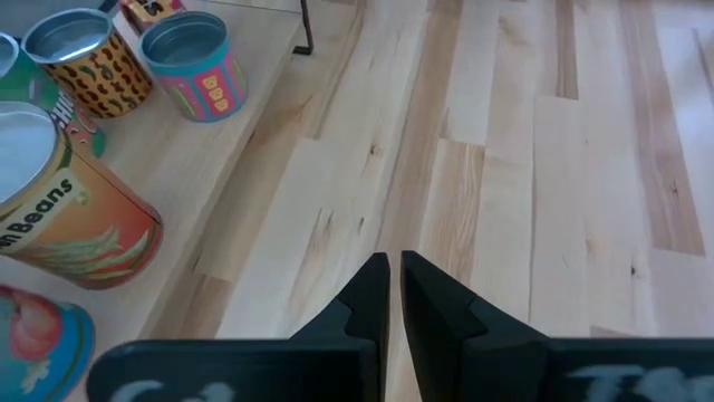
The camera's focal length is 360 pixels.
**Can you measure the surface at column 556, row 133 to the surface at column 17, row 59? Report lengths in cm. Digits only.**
41.8

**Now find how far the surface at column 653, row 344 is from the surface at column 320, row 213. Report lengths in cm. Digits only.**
28.1

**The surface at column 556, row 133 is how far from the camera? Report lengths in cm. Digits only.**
34.3

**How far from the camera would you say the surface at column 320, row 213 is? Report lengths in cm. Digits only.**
30.9

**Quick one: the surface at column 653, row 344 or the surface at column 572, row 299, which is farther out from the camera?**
surface at column 572, row 299

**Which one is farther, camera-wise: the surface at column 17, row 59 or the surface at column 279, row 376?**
surface at column 17, row 59

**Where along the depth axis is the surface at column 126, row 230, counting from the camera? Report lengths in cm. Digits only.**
21.8

